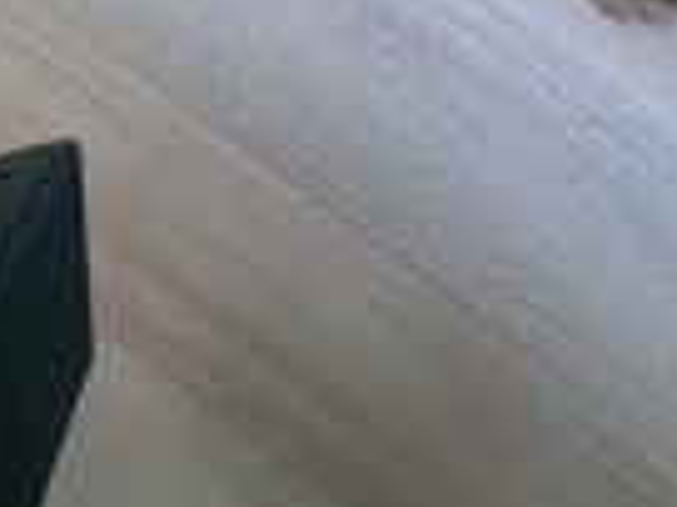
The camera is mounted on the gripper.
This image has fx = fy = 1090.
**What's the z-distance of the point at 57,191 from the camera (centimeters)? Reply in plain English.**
Relative to the camera, the point at 57,191 sits at a depth of 8.9 centimeters.

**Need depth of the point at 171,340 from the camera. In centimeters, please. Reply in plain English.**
Measured from the camera, the point at 171,340 is 13.0 centimeters away.

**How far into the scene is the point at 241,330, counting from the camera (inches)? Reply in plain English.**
In camera coordinates, the point at 241,330 has a depth of 5.2 inches.

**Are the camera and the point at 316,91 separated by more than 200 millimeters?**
no

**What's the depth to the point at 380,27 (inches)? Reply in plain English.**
The point at 380,27 appears at a camera distance of 5.5 inches.

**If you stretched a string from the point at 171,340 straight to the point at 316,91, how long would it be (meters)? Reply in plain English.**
The straight-line distance between the point at 171,340 and the point at 316,91 is 0.036 meters.

